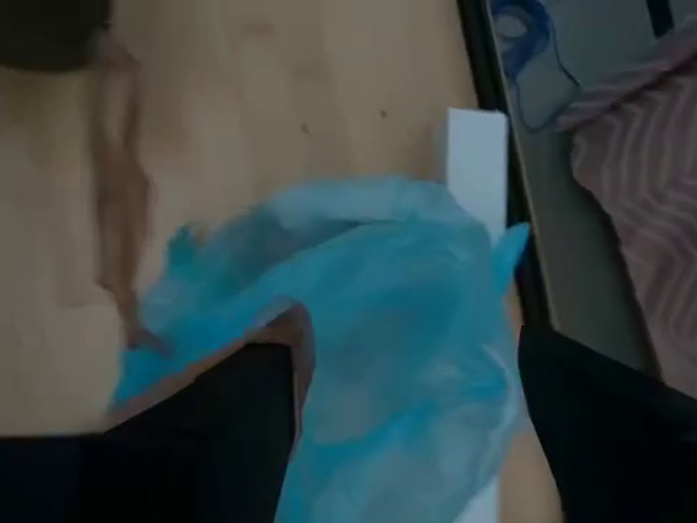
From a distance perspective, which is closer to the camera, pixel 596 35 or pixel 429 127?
pixel 429 127

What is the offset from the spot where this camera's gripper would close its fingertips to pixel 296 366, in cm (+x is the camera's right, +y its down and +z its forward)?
(-2.4, 0.2, -1.1)

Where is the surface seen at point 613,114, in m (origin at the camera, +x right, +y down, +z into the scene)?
(0.596, -0.331, 1.039)

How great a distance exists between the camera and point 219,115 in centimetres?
40.7

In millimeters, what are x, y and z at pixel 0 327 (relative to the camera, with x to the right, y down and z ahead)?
(-274, 52, 377)

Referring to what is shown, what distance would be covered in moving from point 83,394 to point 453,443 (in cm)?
29.2

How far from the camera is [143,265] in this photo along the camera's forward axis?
393 millimetres

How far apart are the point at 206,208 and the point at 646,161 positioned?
37.31 inches

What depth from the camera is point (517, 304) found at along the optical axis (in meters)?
0.409

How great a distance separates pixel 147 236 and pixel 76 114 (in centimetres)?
11.6

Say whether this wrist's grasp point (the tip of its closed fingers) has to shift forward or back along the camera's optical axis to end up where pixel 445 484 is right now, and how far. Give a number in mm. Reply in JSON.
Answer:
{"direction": "forward", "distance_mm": 195}

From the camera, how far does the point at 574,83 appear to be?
1.268 m

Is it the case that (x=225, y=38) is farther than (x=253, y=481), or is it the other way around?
(x=225, y=38)

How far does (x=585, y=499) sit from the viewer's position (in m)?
0.077

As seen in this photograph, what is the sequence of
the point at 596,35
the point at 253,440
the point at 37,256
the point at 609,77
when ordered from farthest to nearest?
the point at 596,35 > the point at 609,77 > the point at 37,256 > the point at 253,440

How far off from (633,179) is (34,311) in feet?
3.628

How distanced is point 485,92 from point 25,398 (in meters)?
0.464

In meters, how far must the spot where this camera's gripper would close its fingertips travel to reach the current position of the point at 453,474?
0.237

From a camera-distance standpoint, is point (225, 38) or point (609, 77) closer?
point (225, 38)

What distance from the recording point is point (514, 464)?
0.415m

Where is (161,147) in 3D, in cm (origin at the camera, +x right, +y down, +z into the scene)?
(-15.6, -9.5, 40.0)

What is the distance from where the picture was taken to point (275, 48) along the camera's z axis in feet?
1.366

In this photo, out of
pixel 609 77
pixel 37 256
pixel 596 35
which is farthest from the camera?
pixel 596 35

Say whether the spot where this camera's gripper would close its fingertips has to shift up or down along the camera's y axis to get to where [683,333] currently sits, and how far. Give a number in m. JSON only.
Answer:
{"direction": "down", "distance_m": 0.140}

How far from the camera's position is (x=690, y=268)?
96.2 centimetres

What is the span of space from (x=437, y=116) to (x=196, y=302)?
0.874 ft

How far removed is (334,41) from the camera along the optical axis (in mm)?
423
